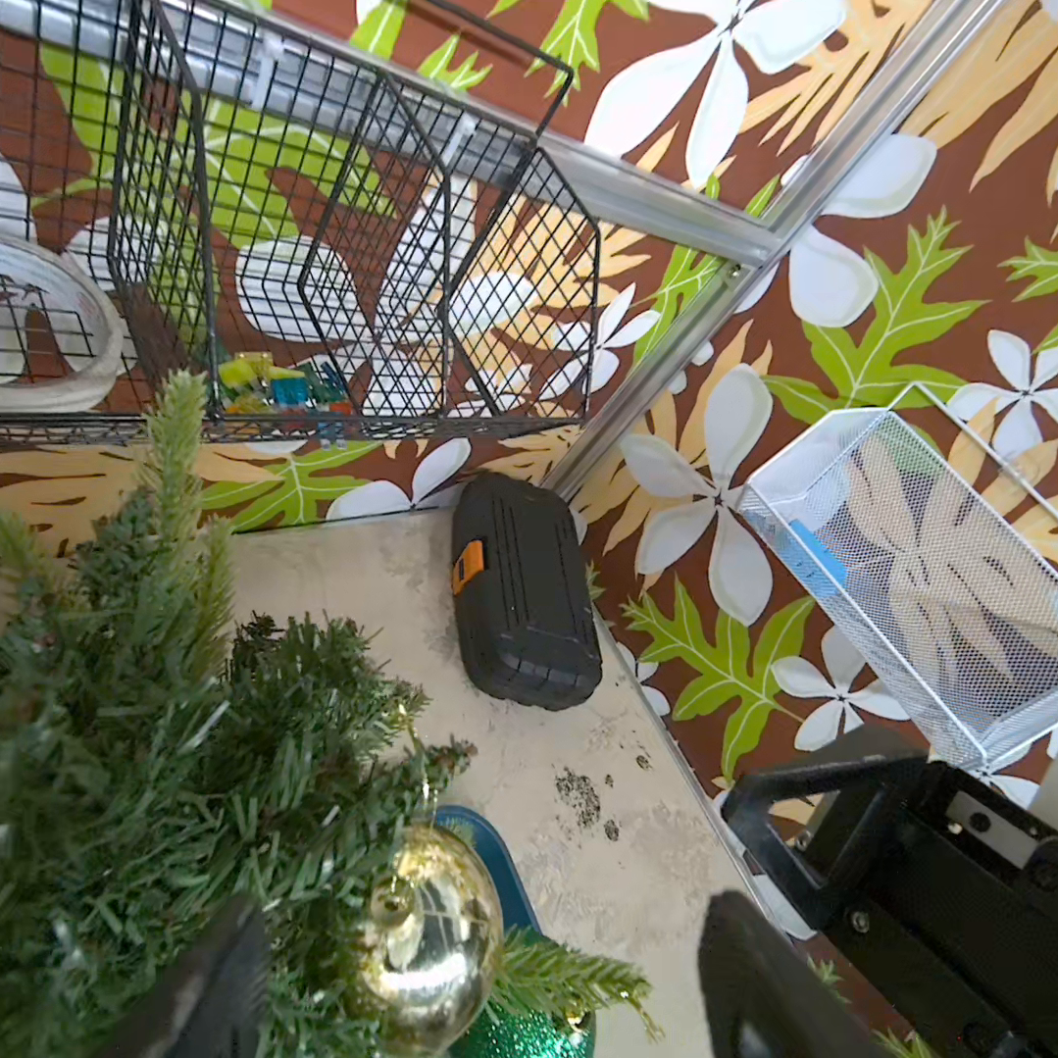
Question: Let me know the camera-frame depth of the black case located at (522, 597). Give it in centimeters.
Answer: 67 cm

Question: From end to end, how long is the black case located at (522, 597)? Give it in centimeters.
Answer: 25 cm

